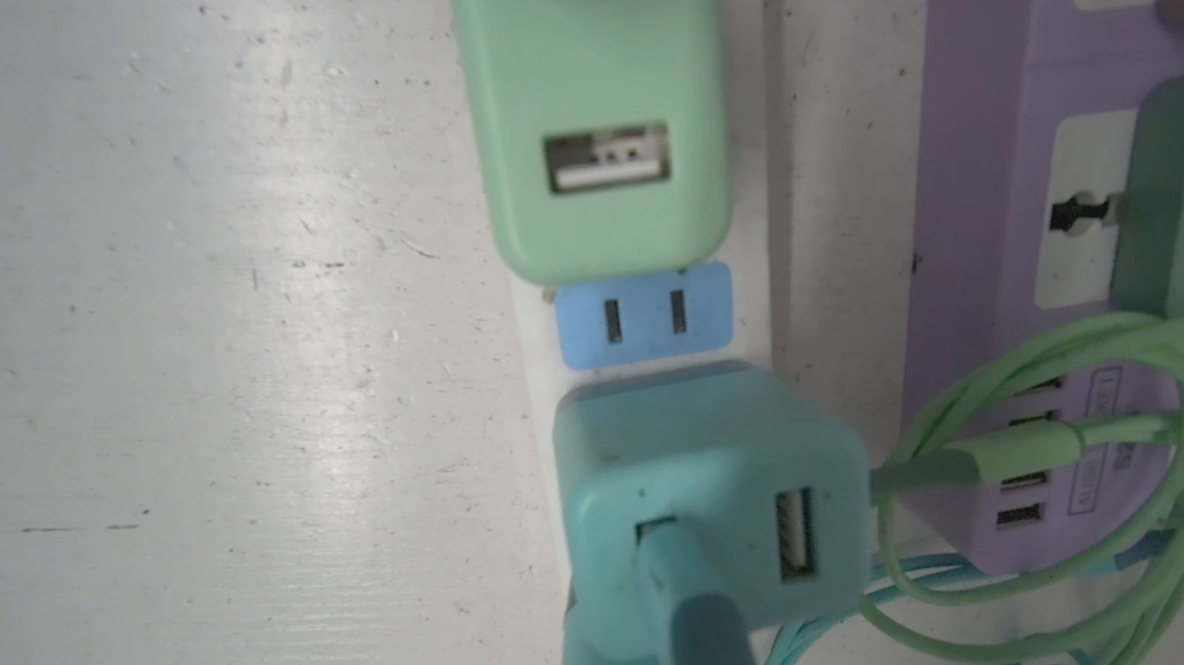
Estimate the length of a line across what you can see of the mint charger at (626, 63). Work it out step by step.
True size ≈ 3.0 cm
Edges: (464, 73), (724, 58)
Size in pixels = √((724 − 464)² + (73 − 58)²) = 260 px
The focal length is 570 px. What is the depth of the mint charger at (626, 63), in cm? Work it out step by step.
Distance = focal length × true size / size in pixels = 570 × 3.0 / 260 = 6.6 cm
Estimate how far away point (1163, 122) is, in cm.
10.1
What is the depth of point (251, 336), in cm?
13.1
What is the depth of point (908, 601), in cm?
17.5
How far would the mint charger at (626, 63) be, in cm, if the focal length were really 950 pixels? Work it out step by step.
Distance = focal length × true size / size in pixels = 950 × 3.0 / 260 = 11.0 cm
